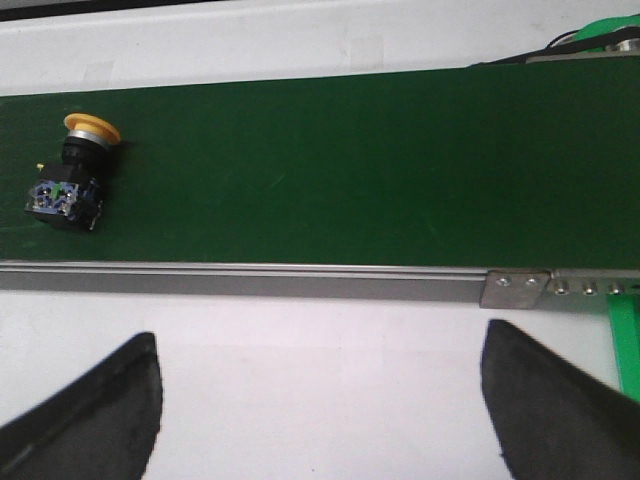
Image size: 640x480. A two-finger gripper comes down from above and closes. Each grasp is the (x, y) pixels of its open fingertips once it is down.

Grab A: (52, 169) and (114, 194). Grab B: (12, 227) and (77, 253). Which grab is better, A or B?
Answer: A

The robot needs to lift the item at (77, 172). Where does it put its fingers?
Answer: [[39, 228], [123, 130]]

